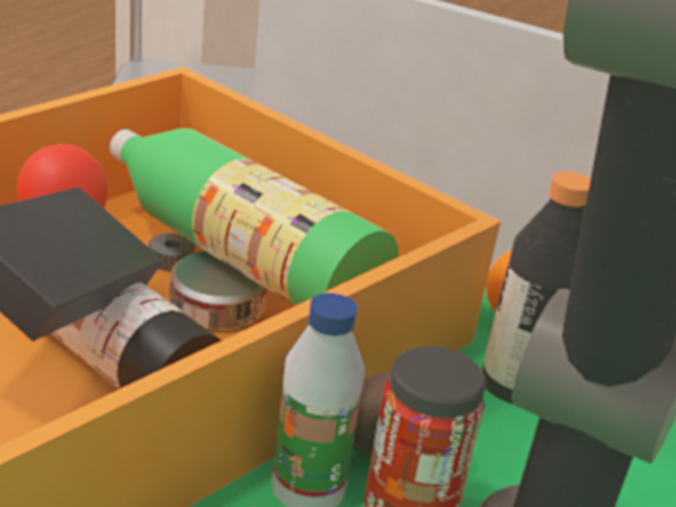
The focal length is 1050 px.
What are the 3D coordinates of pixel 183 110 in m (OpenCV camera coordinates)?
(-0.160, -0.148, 1.089)

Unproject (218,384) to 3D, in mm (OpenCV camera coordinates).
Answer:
(-78, 85, 678)

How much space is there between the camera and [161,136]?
93.4 centimetres

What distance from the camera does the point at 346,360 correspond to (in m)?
0.671

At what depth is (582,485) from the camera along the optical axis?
63.2 centimetres

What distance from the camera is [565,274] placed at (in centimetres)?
79.6

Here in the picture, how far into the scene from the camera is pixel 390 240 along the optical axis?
0.840 meters

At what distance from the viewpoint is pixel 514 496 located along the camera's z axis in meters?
0.715

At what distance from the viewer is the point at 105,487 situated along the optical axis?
63.6cm

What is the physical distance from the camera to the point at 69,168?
2.815 ft

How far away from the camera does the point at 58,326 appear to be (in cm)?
70.8
